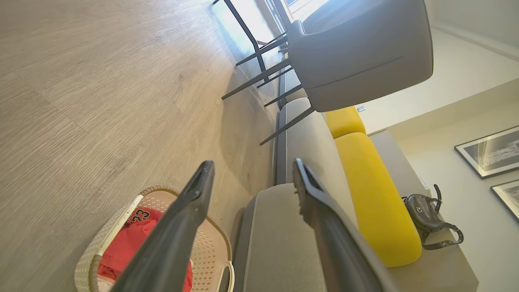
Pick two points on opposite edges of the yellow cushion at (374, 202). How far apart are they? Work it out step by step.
True size ≈ 114.0 cm
Edges: (342, 136), (405, 264)
Apparent size = √((405 − 342)² + (264 − 136)²) = 143 px
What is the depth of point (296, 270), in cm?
52.6
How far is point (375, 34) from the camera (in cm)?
76.8
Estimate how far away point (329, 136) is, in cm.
153.5
